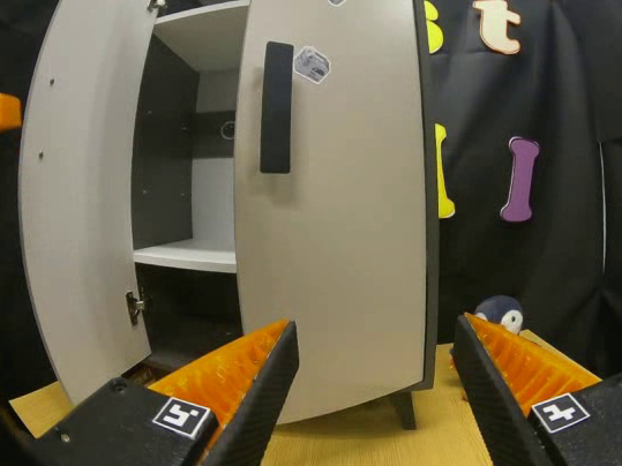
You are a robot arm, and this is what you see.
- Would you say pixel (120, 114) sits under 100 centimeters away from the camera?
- yes
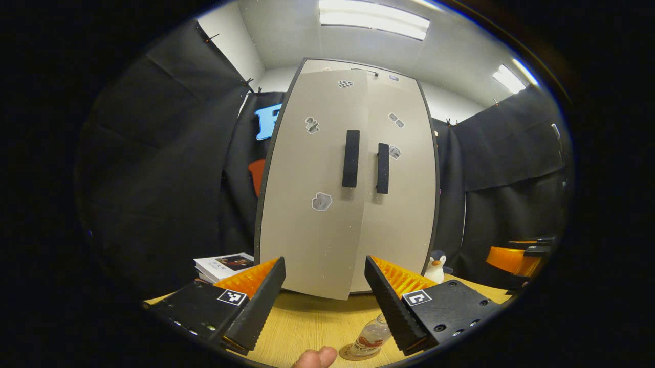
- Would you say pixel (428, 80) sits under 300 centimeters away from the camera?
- yes
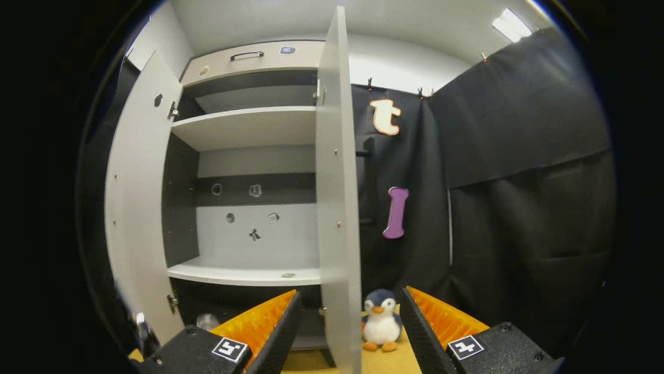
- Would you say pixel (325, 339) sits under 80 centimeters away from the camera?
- yes
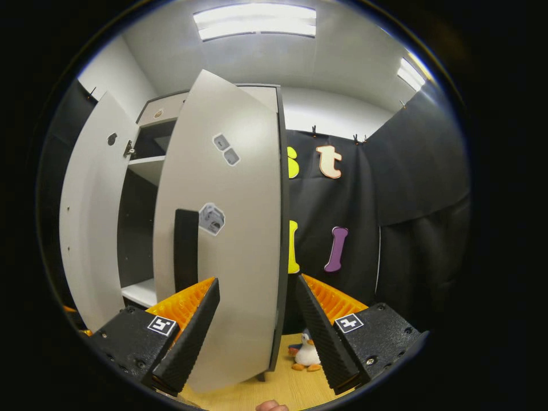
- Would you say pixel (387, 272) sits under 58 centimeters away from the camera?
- no
